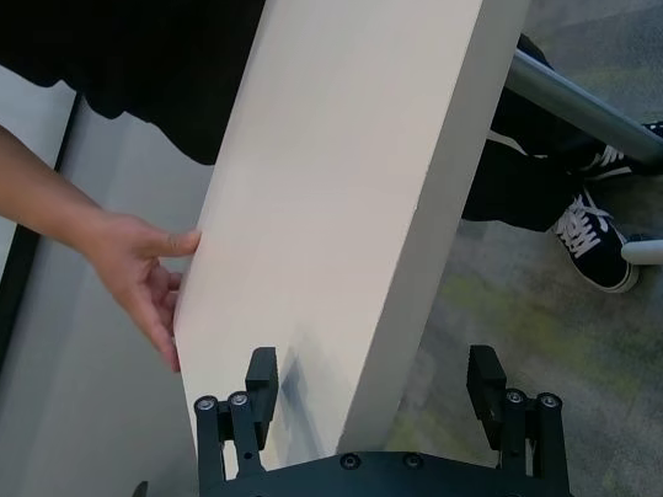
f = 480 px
With the gripper opened to 18 cm, will the sneaker at (587, 233) fit between the fingers?

Yes

What is the length of the sneaker at (587, 233) at its widest or tallest, whichever is longer? Use centimeters. Digits only.

18.1

